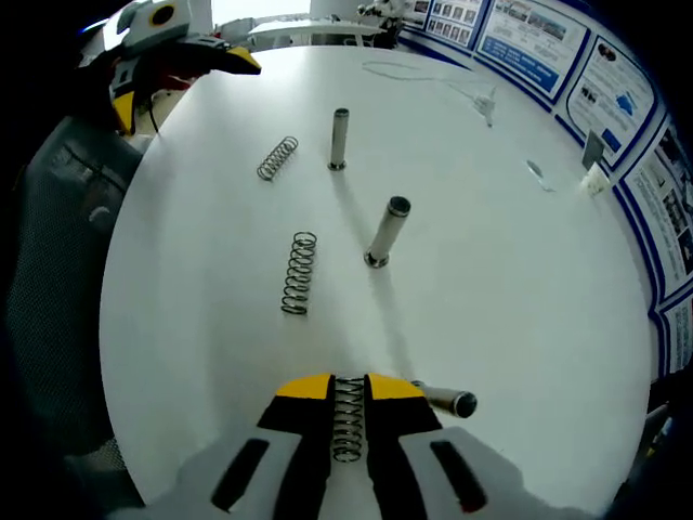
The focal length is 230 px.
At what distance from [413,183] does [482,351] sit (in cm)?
15.2

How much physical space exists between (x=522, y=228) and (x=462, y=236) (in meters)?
0.095

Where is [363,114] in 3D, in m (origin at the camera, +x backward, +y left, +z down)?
(-0.241, -0.016, -0.194)

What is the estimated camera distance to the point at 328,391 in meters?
0.091

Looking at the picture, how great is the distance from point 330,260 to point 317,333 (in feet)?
0.160

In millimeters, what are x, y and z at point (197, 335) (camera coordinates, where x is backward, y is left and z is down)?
(-118, 98, 44)

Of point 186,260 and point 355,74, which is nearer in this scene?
point 186,260

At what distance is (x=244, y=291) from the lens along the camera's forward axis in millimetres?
135

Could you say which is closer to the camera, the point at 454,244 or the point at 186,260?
the point at 186,260

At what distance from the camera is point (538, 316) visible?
0.495ft

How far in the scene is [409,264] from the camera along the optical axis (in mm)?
156

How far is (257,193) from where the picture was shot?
6.66 inches

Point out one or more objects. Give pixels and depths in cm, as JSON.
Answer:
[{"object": "spring", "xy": [347, 420], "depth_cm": 11.0}]

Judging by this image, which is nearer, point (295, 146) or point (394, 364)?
point (394, 364)

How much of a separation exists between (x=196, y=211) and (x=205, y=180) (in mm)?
39

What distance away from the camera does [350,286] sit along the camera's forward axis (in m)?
0.145

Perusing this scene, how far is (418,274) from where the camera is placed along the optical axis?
154mm

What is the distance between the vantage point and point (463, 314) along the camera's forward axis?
14.5cm
